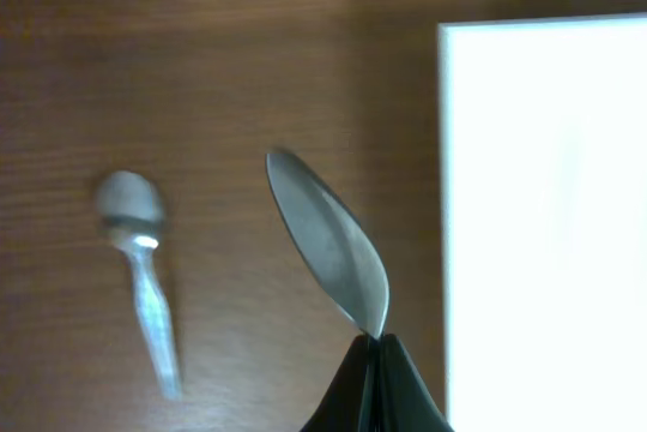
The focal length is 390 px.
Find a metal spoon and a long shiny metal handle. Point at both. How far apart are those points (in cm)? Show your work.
Metal spoon: at (131, 210), depth: about 20.1 cm
Long shiny metal handle: at (152, 307), depth: about 22.2 cm
Difference in the image plane: about 5.5 cm
Depth difference = 22.2 - 20.1 = 2.1 cm
Total distance = sqrt(difference in the image plane^2 + depth difference^2) = sqrt(5.5^2 + 2.1^2) = 5.9 cm
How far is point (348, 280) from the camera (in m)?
0.080
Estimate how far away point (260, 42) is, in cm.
19.3
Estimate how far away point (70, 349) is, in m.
0.229
